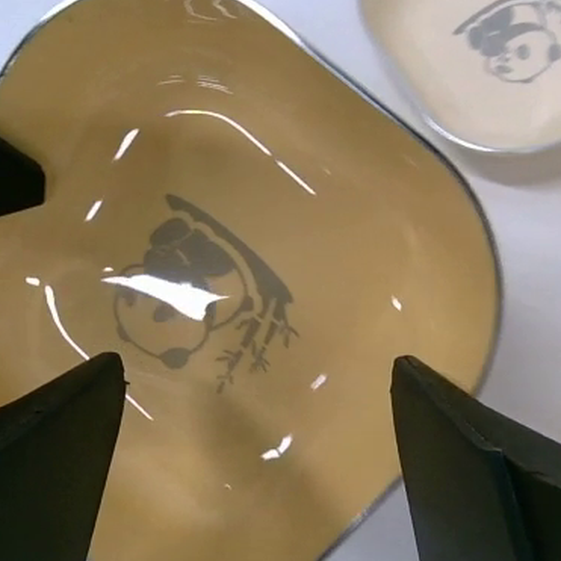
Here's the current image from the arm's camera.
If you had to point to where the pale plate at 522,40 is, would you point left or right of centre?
Right.
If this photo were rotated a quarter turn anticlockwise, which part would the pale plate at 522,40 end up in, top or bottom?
Top.
